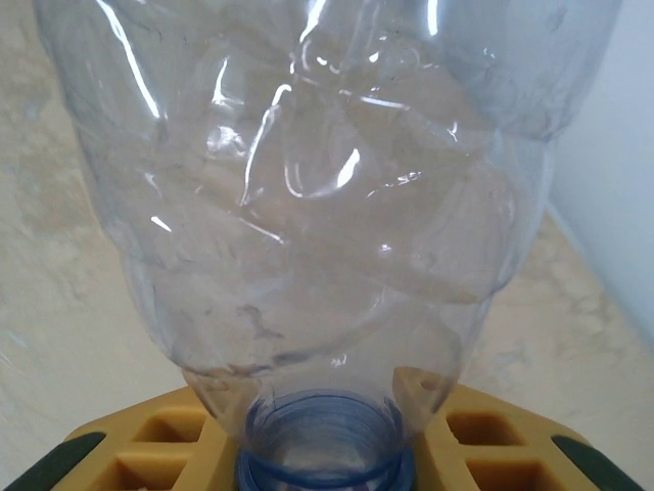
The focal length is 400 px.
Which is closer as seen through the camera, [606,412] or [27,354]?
[27,354]

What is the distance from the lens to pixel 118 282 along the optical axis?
11.19 inches

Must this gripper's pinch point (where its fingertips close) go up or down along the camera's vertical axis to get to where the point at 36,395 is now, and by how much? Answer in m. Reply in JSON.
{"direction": "down", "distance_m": 0.058}

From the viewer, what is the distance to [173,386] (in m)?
0.274

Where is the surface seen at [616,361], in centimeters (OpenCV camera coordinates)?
(35.1, 14.2, 47.9)

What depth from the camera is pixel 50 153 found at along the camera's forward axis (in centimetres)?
29.9

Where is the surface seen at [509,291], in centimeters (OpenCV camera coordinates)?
(20.6, 5.4, 44.8)

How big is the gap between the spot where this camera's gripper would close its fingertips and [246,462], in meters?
0.029

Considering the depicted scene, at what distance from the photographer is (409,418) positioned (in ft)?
0.233

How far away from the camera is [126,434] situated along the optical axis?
63mm

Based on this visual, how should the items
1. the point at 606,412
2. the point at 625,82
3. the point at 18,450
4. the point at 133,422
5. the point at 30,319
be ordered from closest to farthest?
the point at 133,422 → the point at 18,450 → the point at 30,319 → the point at 606,412 → the point at 625,82

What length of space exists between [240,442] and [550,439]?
0.161 feet

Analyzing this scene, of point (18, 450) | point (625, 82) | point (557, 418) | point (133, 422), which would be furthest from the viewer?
point (625, 82)

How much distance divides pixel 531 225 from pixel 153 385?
18.60 inches

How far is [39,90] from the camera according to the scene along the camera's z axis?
0.314 meters

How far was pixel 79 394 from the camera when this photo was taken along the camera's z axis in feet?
0.821

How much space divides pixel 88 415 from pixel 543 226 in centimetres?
52.6

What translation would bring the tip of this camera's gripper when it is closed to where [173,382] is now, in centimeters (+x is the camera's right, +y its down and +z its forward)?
(-10.5, 6.1, 18.1)

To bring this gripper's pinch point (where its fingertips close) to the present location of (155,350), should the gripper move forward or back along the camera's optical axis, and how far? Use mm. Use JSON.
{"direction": "forward", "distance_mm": 184}

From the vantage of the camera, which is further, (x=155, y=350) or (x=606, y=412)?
(x=606, y=412)

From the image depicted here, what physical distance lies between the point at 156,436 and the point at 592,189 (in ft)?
2.151

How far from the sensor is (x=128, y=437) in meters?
0.062

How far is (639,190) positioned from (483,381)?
36.1 centimetres

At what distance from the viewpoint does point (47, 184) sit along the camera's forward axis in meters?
0.290

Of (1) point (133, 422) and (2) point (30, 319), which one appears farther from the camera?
(2) point (30, 319)

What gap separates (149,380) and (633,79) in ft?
2.023

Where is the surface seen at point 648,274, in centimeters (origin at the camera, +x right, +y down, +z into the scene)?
(45.1, 4.4, 55.6)
